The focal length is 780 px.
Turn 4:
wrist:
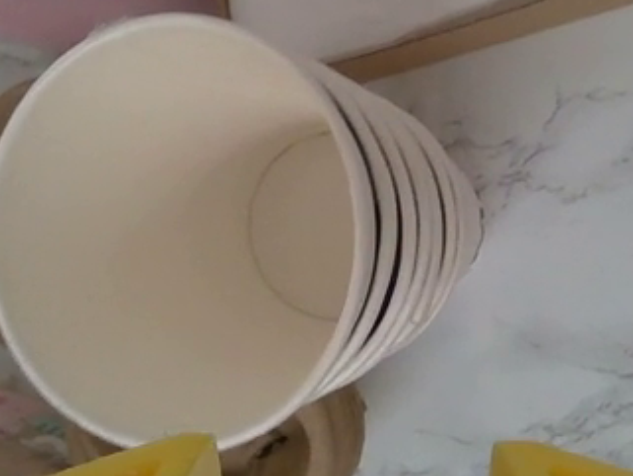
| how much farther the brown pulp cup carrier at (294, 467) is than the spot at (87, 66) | 13.7 cm |
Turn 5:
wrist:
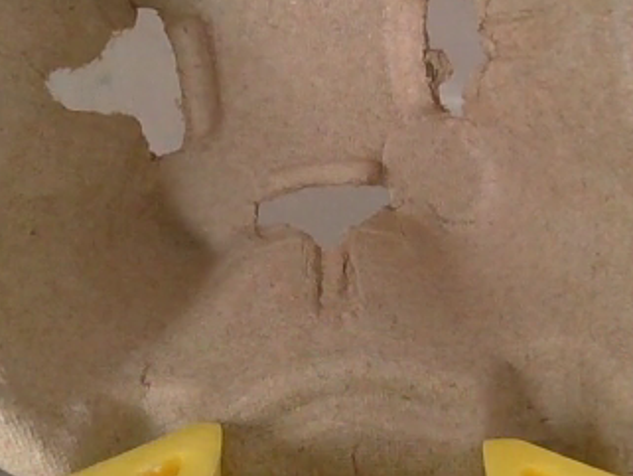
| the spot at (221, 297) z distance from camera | 11.0 cm |
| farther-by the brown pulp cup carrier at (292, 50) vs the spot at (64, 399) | 2.4 cm |
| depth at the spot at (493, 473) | 8.0 cm |
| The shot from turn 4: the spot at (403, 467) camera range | 36.0 cm |
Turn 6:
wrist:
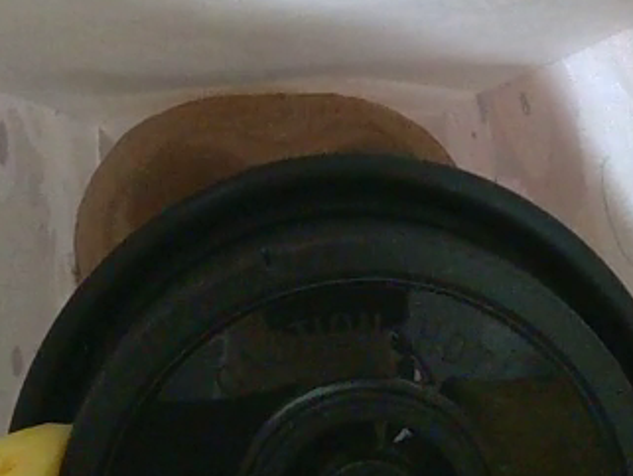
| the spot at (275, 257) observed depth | 8.2 cm |
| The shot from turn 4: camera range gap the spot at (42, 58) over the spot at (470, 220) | 14.2 cm |
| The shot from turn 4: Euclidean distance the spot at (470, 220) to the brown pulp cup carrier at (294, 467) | 11.6 cm |
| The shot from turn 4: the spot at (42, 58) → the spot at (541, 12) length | 27.6 cm |
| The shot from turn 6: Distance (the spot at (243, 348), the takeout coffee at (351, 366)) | 1.2 cm |
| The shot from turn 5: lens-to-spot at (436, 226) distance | 12.0 cm |
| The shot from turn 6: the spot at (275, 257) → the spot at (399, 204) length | 2.0 cm |
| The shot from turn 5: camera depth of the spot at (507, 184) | 11.4 cm |
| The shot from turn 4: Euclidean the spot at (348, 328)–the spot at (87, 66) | 8.0 cm |
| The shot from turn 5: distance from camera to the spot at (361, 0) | 11.7 cm |
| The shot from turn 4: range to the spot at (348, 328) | 15.7 cm |
